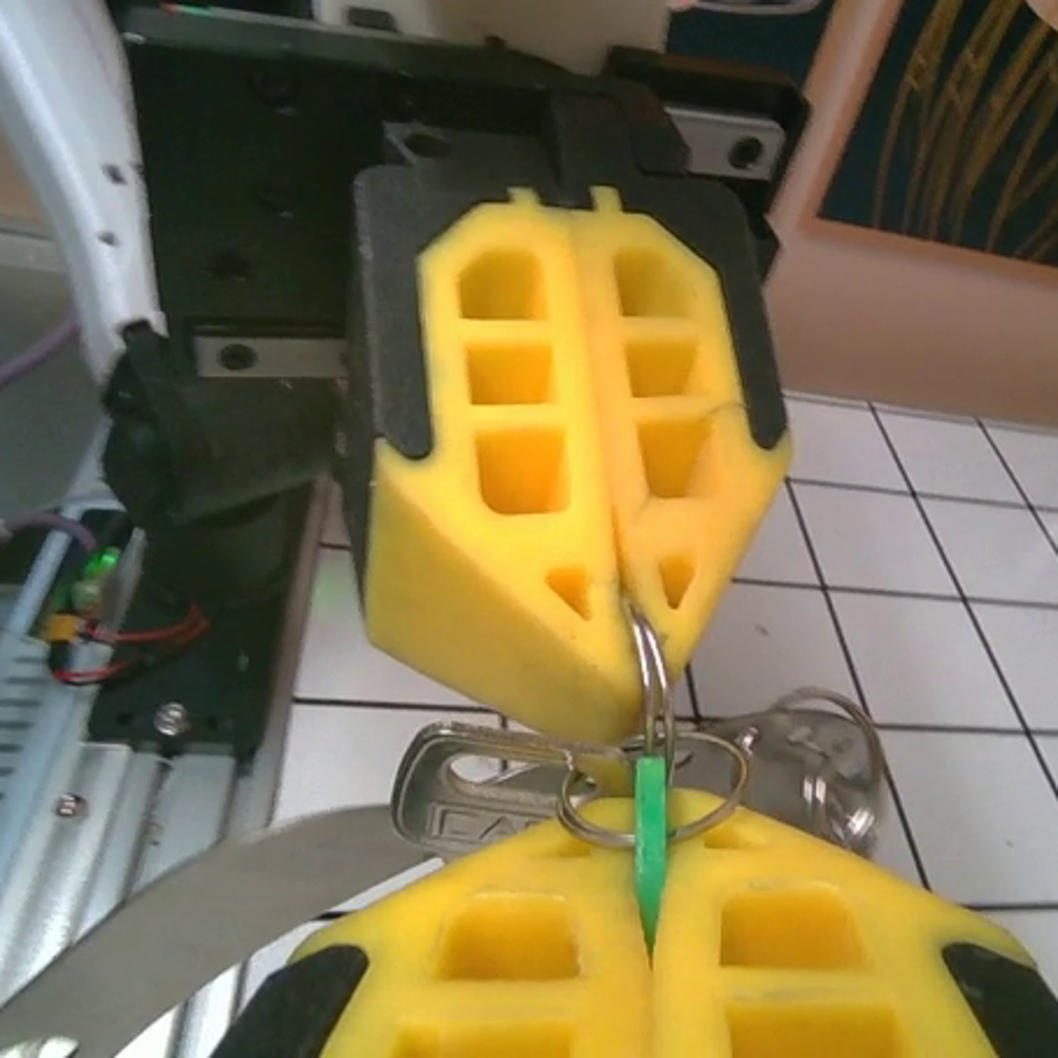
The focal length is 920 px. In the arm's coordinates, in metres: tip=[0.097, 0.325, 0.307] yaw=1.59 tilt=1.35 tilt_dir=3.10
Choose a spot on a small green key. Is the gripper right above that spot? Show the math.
Small green key: at (649, 815)
Going straight down, the gripper lands at: (647, 848)
Gap right in the image ≈ -0.003 m
Gap up in the image ≈ -0.005 m (as if seen from straight overhead; perspective puts the point's pixel above the landing spot)
Image right, in the arm's axes = (cos(yaw), sin(yaw)) = (cos(1.59), sin(1.59)) = (-0.019, 1.000)
Image up, in the arm's axes = (-sin(yaw), cos(yaw)) = (-1.000, -0.019)
Move = gap right × image right + gap up × image up = -0.003 × (-0.019, 1.000) + (-0.005) × (-1.000, -0.019) = (0.005, -0.003) m
Target = tip + move = (0.097, 0.325) + (0.005, -0.003) = (0.102, 0.322) m
Length of the move = √(0.005² + (-0.003)²) = 0.006 m
Lined up (within 0.02 m)? 0.006 < 0.02, so yes
